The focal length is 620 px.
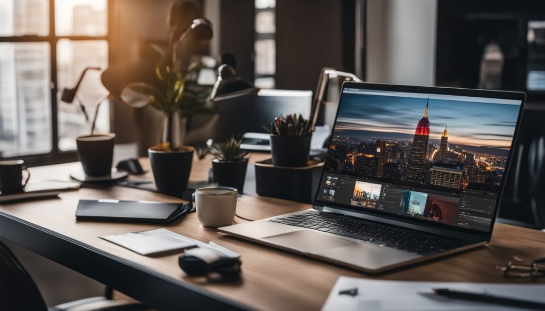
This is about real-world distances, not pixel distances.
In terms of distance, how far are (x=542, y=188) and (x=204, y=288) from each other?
1869mm

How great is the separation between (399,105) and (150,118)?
292 cm

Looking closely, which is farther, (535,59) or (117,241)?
(535,59)

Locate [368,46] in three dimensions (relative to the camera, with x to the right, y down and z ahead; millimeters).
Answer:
(689, -783, 4441)

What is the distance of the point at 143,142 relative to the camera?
13.4ft

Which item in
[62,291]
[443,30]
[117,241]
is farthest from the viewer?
[443,30]

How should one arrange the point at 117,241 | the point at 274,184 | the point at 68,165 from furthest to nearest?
the point at 68,165 → the point at 274,184 → the point at 117,241

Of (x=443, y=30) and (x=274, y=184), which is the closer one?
(x=274, y=184)

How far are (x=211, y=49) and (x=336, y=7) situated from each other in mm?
917

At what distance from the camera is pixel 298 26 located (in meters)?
4.36

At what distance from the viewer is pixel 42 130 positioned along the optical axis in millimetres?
3637

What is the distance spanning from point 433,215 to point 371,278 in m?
0.31

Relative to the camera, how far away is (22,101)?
3523mm

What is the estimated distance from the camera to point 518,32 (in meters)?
3.97

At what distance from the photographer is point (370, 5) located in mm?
4387

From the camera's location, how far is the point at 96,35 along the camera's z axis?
12.6ft

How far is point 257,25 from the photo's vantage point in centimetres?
523

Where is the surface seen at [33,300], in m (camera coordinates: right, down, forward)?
(-0.39, 0.24, 1.02)

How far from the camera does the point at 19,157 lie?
3.45m

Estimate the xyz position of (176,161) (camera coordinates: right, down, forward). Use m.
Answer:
(-0.26, 0.02, 1.68)

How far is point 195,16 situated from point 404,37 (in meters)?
2.47

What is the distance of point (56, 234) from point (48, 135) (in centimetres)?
258

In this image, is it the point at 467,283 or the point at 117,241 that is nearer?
the point at 467,283
